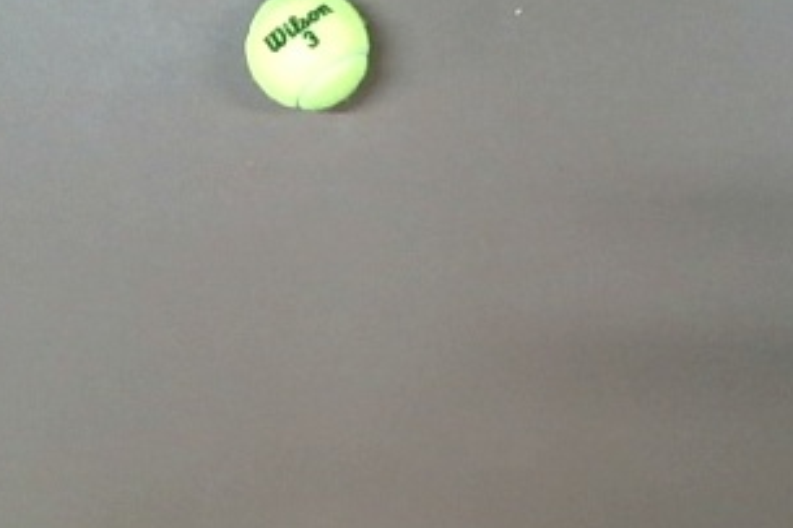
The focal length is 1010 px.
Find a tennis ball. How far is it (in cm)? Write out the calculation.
Position in the image: (310, 50)
Edge pixels: (243, 48), (370, 48)
Span in pixels = 370 - 243 = 127 px
Real span ~ 7.0 cm
Distance = focal length * real span / span in pixels = 1010 * 7.0 / 127 = 55.7 cm
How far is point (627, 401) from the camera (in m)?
0.633
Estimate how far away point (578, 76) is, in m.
0.597
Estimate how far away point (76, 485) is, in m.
0.664
